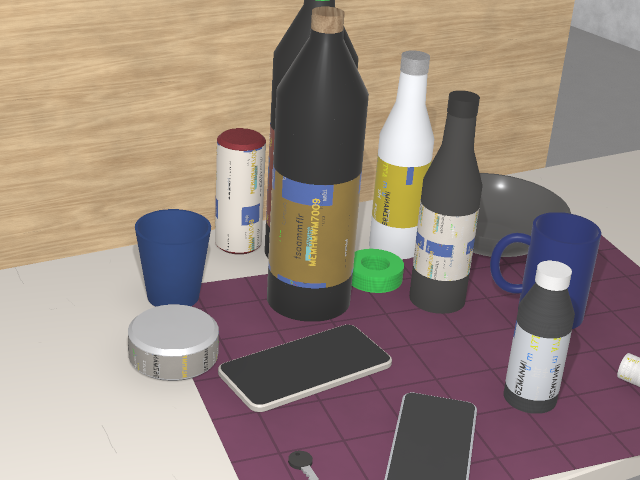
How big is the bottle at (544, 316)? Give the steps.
Actual size ≈ 14.6 cm
Opposite edges: (526, 412), (556, 261)
Size in the image = √((556 - 526)² + (412 - 261)²) = 154 px
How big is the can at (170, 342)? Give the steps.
Actual size ≈ 8.3 cm
Opposite edges: (128, 342), (218, 342)
Size in the image = 218 - 128 = 90 px
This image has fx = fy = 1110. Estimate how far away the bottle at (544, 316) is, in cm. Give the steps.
Depth = focal length × actual size / size in the image = 1110 × 14.6 / 154 = 105.2 cm
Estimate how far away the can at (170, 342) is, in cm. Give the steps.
Depth = focal length × actual size / size in the image = 1110 × 8.3 / 90 = 102.4 cm
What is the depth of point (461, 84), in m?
1.68
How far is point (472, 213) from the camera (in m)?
1.11
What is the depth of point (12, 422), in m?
0.96
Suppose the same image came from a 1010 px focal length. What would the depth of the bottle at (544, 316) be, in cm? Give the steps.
Depth = focal length × actual size / size in the image = 1010 × 14.6 / 154 = 95.8 cm
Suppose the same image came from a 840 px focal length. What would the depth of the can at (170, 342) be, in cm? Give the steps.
Depth = focal length × actual size / size in the image = 840 × 8.3 / 90 = 77.5 cm
